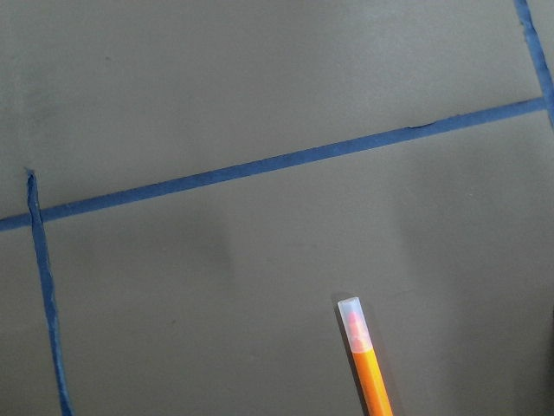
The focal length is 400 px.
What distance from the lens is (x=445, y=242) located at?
29.9 centimetres

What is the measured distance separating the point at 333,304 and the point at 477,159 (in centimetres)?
15.3

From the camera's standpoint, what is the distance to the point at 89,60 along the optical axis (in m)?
0.318

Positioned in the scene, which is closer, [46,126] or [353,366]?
[353,366]

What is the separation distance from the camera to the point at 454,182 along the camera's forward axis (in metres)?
0.302

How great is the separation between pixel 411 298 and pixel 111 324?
0.737 ft

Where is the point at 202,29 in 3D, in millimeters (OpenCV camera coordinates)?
(-59, -143, 317)

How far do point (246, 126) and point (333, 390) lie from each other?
0.678ft

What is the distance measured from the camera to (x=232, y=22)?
317 millimetres

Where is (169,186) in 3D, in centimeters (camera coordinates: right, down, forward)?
(-8.3, -1.8, 30.9)

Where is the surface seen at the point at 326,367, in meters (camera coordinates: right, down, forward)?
(0.036, 0.115, 0.295)

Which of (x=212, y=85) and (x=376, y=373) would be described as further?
(x=212, y=85)

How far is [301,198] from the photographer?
30.5 cm

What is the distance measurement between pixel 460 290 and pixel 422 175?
0.293ft

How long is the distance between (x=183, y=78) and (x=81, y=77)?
0.081 metres

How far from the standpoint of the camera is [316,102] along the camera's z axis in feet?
1.017

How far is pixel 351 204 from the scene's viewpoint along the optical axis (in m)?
0.303

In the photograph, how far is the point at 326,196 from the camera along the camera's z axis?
0.999ft

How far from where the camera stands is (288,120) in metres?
0.310

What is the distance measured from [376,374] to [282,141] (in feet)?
0.608
